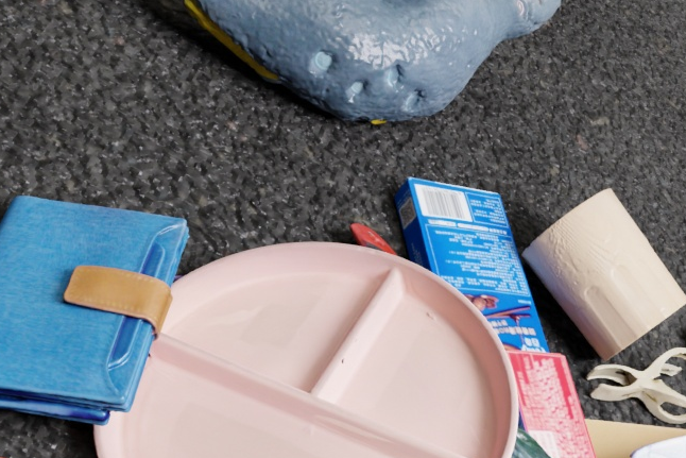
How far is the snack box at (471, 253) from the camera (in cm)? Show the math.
Endpoints: (407, 178), (547, 352)
Actual size ~ 16.3 cm
Size in pixels = sqrt((547 - 407)**2 + (352 - 178)**2) = 223 px
Focal length ~ 970 px
Distance = focal length * actual size / size in pixels = 970 * 16.3 / 223 = 70.9 cm
